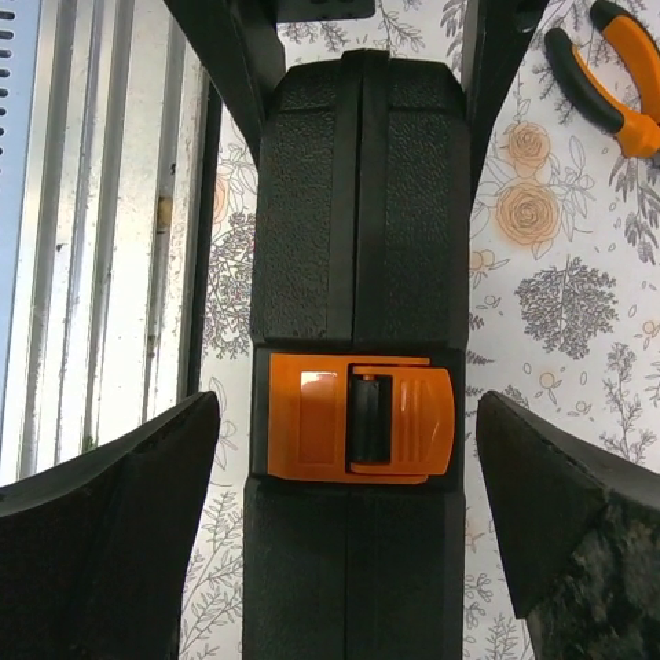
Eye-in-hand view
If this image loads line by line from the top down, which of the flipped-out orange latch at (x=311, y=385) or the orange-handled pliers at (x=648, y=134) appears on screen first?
the orange-handled pliers
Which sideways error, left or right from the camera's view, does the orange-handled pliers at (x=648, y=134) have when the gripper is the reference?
right
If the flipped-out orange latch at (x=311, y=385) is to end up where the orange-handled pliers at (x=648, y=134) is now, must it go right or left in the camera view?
right
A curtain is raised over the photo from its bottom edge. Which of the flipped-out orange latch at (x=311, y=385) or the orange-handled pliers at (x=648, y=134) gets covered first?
the flipped-out orange latch
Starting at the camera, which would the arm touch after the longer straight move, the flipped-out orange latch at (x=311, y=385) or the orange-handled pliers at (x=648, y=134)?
the orange-handled pliers
